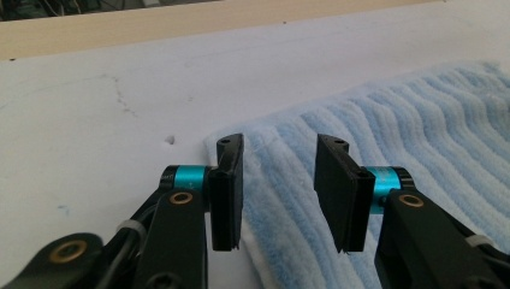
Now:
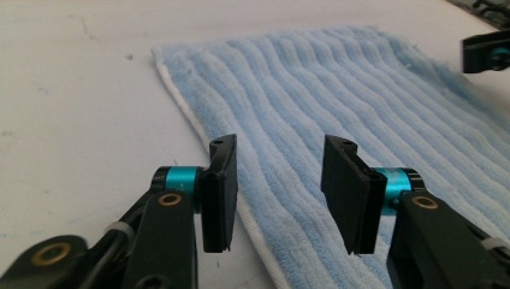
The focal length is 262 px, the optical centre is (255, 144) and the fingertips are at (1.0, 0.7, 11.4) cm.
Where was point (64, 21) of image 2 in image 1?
[95, 83]
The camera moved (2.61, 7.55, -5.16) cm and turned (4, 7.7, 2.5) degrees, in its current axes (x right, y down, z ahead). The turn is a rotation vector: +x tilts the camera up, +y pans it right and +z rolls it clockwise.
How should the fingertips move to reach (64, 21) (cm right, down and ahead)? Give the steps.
Match in image 1: (95, 83)
Lens distortion: small
With the camera's turn undone = (95, 83) rotated by (-4, -7.7, -2.5) degrees = (42, 105)
Parallax in y = 105 − 21 = 84 px
Pixels from centre = 105 − 144 = -39 px
Depth = (focal length × move down − pixels from centre × move ahead) ÷ parallax = (262 × 7.55 − (-39) × (-5.16)) ÷ 84 = (1978.1 − 201.24) ÷ 84 = 1776.86 ÷ 84 = 21.2 cm
Right of the camera ≈ -15.6 cm
Down from the camera ≈ -10.1 cm
Offset = (right, down, depth) − fingertips = (-15.6, -10.1, 21.2) − (1.0, 0.7, 11.4) = (-16.6, -10.8, 9.8) cm
Between the fingers? no
